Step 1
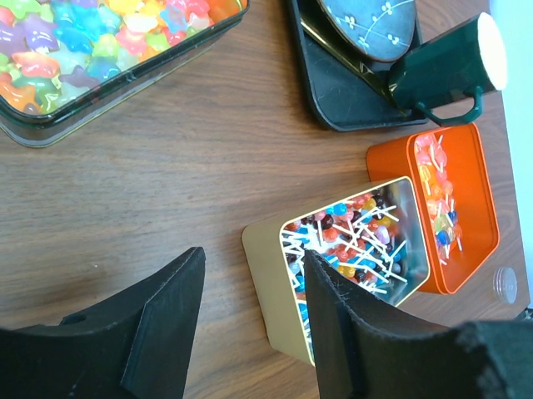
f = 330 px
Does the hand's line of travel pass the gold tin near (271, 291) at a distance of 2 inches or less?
No.

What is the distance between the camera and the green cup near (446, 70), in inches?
In camera coordinates, the green cup near (446, 70) has a depth of 14.1 inches.

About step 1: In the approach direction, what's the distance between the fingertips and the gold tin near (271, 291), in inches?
The along-axis distance from the fingertips to the gold tin near (271, 291) works out to 1.4 inches.

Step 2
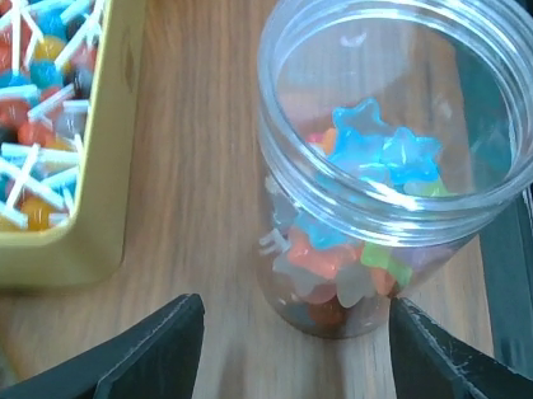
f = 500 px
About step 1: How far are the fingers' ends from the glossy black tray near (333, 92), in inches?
The separation between the fingertips and the glossy black tray near (333, 92) measures 10.3 inches.

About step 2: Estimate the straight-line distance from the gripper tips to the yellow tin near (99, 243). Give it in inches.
From the end effector fingertips to the yellow tin near (99, 243) it is 3.1 inches.

